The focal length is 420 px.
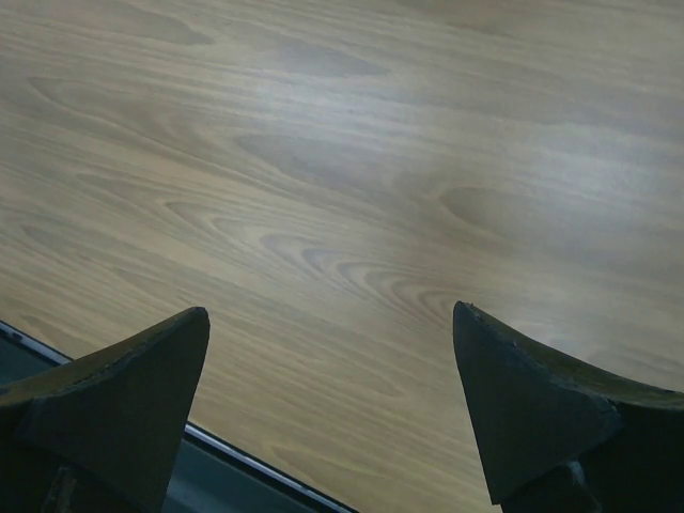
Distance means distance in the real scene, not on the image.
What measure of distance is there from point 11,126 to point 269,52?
0.899 feet

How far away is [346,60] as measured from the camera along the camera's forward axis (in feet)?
0.909

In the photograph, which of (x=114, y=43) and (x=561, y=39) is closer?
(x=561, y=39)

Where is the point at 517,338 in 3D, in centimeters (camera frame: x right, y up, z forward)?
(4.5, -2.0, 10.8)

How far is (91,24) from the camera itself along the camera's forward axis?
1.111 feet

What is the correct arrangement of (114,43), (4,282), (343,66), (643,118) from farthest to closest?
(4,282)
(114,43)
(343,66)
(643,118)

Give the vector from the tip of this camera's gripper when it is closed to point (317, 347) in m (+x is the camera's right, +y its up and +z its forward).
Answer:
(-0.015, -0.048, 0.171)

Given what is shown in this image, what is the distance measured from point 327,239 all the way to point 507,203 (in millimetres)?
122

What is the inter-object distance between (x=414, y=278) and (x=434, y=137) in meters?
0.093

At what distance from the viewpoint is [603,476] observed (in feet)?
0.209

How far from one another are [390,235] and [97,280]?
27.7cm

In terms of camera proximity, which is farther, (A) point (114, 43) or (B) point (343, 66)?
(A) point (114, 43)

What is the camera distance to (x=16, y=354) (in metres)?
0.439

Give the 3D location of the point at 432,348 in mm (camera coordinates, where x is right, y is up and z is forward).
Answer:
(61, -61, 291)

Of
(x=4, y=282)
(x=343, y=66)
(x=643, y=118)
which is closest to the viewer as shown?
(x=643, y=118)

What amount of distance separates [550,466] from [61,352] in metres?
0.468

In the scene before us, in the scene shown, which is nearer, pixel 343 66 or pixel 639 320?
pixel 639 320

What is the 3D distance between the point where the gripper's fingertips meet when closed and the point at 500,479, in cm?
7.2

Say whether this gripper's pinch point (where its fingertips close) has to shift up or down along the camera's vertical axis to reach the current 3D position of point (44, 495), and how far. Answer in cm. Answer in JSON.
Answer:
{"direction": "down", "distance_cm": 2.0}

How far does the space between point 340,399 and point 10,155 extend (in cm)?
38.1

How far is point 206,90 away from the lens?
314 millimetres

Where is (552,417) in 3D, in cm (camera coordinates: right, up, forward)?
(3.9, -3.0, 7.9)

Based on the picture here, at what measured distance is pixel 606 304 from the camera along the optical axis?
25.1 centimetres

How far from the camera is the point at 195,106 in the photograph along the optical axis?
32.0cm

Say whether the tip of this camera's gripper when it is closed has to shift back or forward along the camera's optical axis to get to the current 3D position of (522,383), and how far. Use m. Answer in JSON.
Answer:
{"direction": "back", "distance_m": 0.058}

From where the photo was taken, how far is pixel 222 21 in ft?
0.987

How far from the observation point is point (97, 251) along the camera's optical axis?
37.8 cm
